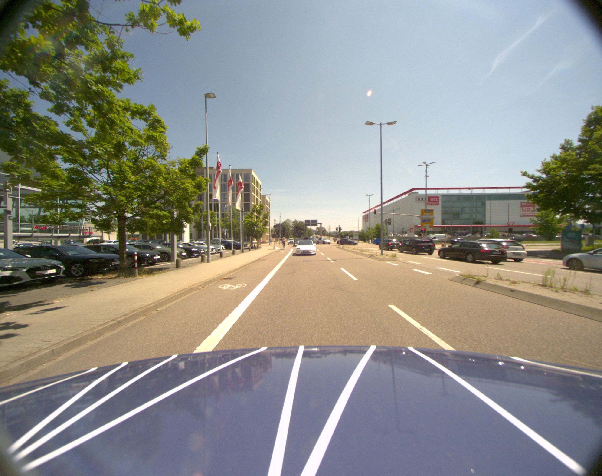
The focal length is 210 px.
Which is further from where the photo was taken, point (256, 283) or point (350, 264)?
point (350, 264)

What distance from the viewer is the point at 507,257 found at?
1468 centimetres

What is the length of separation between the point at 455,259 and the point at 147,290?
19.1 meters

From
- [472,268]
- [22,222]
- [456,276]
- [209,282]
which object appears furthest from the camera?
[22,222]

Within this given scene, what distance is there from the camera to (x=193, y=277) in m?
8.82

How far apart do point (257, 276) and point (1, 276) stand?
7.75 meters

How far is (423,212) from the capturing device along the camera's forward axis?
34.3 meters

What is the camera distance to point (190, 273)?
977 centimetres

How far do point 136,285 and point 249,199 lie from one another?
7146 centimetres

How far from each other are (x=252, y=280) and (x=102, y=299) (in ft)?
14.9

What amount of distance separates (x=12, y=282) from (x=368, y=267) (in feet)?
44.2

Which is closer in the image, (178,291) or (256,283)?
(178,291)

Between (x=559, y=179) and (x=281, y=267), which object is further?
(x=559, y=179)

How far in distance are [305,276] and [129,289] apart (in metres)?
6.24

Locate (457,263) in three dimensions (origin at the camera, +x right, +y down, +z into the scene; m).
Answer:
(9.95, 1.50, 13.54)

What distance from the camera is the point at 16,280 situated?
644 centimetres

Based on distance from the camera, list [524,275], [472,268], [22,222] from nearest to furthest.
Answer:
1. [524,275]
2. [472,268]
3. [22,222]

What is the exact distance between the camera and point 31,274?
22.3 feet

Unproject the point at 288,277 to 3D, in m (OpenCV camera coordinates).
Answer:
(-0.60, 1.63, 9.30)

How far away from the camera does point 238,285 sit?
7873 millimetres

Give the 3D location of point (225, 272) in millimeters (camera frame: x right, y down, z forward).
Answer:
(-3780, 1572, 10441)

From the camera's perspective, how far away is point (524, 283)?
736 centimetres

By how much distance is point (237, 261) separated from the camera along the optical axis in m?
15.0
